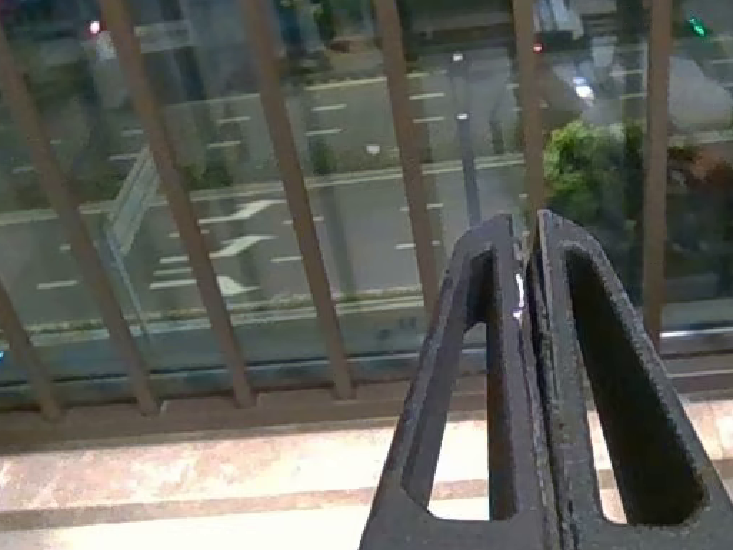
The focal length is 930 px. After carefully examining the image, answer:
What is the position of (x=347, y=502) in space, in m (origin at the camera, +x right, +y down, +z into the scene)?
(-0.020, 0.294, 1.212)

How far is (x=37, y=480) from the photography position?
4.321 ft

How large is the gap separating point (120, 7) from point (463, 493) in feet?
2.150

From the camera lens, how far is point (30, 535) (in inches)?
52.92

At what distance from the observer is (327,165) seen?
1060mm

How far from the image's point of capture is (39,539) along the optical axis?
1.347 metres

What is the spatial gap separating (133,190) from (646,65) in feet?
1.945

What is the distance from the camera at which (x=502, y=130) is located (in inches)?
39.84

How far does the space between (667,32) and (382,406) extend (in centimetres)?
58.7

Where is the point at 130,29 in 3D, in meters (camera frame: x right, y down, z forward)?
(-0.237, -0.251, 0.976)

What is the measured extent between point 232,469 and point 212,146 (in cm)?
44.6

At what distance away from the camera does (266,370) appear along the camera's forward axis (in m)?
1.267

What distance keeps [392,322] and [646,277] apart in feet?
1.058

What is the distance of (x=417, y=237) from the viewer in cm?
110.1

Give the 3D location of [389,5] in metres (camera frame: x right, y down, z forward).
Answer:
(0.026, -0.269, 0.933)

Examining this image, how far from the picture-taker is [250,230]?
44.48 inches

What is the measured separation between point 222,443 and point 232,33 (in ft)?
1.894

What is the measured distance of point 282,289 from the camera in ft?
3.881
